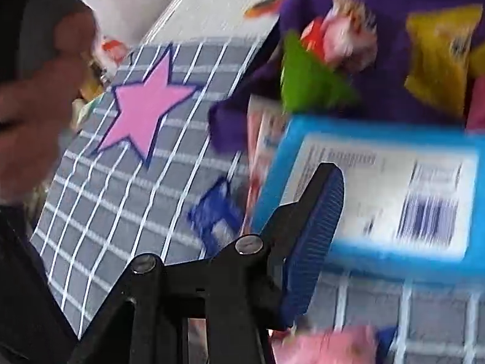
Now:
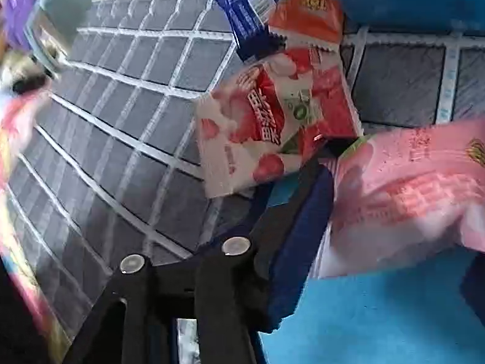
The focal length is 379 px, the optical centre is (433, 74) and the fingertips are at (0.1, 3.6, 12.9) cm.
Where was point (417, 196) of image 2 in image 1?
out of view
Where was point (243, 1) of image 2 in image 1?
[208, 228]
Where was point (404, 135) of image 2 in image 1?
[316, 338]
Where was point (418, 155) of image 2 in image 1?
[324, 349]
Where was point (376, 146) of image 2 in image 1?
[302, 342]
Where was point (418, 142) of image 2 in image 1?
[324, 342]
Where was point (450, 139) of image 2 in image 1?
[341, 340]
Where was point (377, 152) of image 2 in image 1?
[303, 346]
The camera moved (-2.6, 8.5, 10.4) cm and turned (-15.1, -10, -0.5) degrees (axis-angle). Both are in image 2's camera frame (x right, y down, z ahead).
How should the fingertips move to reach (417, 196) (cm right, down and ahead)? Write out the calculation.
Match in image 1: out of view, so can't triangulate
Depth by eye ≈ 10.5 cm
Right of the camera = (x - centre x) * depth / focal length = (417 - 433) * 10.5 / 379 = -0.4 cm
Down from the camera = (y - centre y) * depth / focal length = (196 - 74) * 10.5 / 379 = 3.4 cm
From the fingertips = (right, down, depth) - fingertips = (-0.4, 3.4, 10.5) - (0.1, 3.6, 12.9) = (-0.5, -0.2, -2.4) cm
Between the fingers? yes
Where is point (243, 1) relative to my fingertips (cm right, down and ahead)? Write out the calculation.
Match in image 1: (208, 228)
Lens distortion: too large to triangulate
Depth by eye ≈ 17.8 cm
Right of the camera ≈ -10.0 cm
Down from the camera ≈ -3.8 cm
From the fingertips = (right, down, depth) - fingertips = (-10.0, -3.8, 17.8) - (0.1, 3.6, 12.9) = (-10.1, -7.4, 4.9) cm
Between the fingers? no
